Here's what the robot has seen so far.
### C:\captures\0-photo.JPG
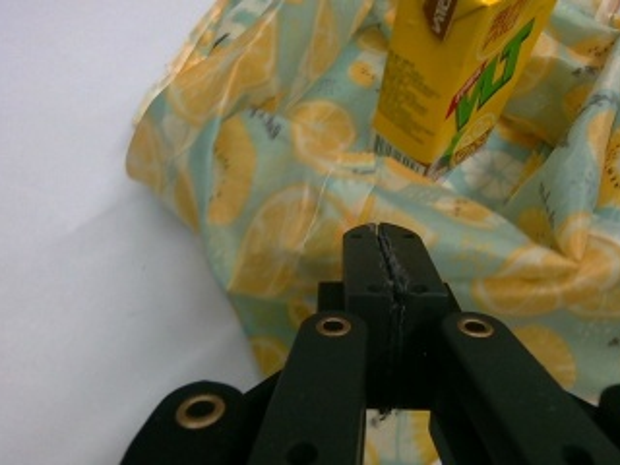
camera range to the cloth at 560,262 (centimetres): 11.8
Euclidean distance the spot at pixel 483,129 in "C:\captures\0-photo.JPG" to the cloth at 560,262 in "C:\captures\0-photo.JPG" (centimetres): 13.3
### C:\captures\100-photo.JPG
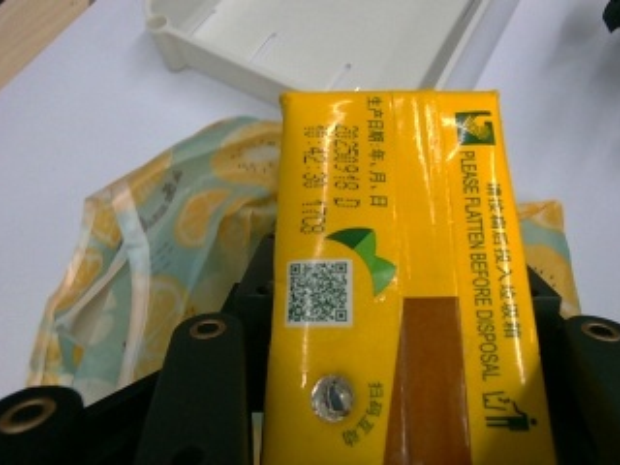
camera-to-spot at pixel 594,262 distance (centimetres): 23.9
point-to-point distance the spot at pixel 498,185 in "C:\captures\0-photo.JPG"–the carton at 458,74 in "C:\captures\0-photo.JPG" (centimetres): 9.1
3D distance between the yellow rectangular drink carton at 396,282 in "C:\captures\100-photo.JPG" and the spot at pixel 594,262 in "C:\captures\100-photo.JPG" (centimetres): 22.6
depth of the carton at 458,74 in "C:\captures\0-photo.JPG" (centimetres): 16.7
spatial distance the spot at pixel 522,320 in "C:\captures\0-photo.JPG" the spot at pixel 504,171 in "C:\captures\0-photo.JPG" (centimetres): 13.1
